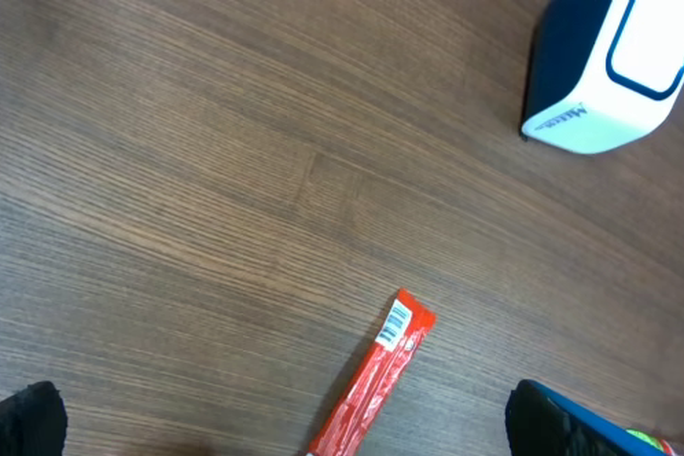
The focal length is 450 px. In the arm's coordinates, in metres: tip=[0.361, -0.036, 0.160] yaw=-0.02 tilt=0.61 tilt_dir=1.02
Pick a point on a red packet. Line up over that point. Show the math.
Red packet: pixel (411, 320)
Where the gripper would land: (185, 322)
Gap right in the image ≈ 0.154 m
Gap up in the image ≈ -0.002 m
Image right, in the arm's axes = (cos(yaw), sin(yaw)) = (cos(-0.02), sin(-0.02)) = (1.000, -0.020)
Image up, in the arm's axes = (-sin(yaw), cos(yaw)) = (0.020, 1.000)
Move = gap right × image right + gap up × image up = 0.154 × (1.000, -0.020) + (-0.002) × (0.020, 1.000) = (0.154, -0.005) m
Target = tip + move = (0.361, -0.036) + (0.154, -0.005) = (0.515, -0.041) m
Distance to move = √(0.154² + (-0.005)²) = 0.154 m
Lined up to begin with (within 0.02 m)? 0.154 ≥ 0.02, so no
